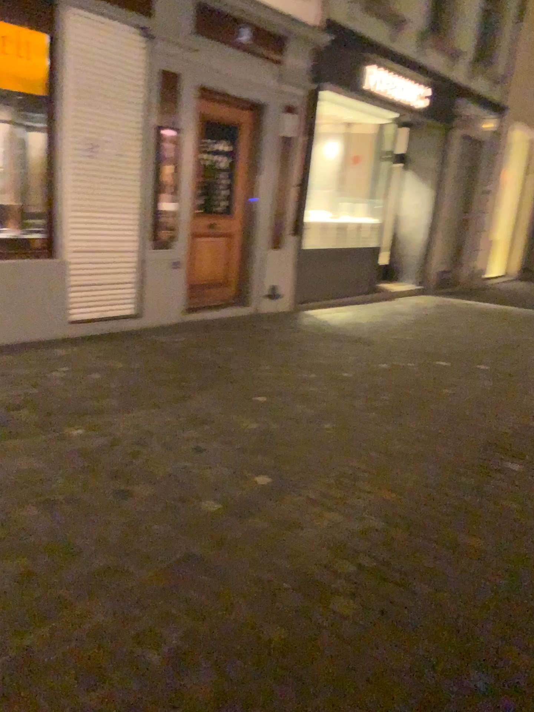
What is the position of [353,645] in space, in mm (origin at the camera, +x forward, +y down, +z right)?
(1938, 973, 286)

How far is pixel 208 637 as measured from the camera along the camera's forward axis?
192cm

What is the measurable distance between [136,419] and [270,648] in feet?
6.49

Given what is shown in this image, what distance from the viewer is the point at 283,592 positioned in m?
2.18

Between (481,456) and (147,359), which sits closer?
(481,456)

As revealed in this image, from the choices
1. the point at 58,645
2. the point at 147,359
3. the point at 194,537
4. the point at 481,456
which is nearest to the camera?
the point at 58,645

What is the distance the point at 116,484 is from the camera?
2859 mm

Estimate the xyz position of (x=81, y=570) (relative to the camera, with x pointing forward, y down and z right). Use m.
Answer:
(2.21, 0.83, -0.69)

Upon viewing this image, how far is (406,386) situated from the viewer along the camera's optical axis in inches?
195

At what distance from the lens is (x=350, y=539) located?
8.50 feet

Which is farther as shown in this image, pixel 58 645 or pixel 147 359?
pixel 147 359

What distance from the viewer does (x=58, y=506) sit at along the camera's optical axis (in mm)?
2609

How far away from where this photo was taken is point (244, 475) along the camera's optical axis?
3.12m

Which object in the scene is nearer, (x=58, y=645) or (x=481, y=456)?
(x=58, y=645)

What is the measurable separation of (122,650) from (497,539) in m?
1.73

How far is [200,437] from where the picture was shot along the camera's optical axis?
353 cm

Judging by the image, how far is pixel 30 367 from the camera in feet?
13.9

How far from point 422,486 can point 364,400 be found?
4.49 feet

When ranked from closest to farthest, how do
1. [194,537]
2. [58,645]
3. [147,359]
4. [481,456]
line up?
[58,645] → [194,537] → [481,456] → [147,359]

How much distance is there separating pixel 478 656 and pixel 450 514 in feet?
3.24

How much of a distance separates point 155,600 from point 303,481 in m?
1.21

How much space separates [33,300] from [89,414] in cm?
164

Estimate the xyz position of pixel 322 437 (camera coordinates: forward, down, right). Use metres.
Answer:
(3.73, 0.56, 0.36)
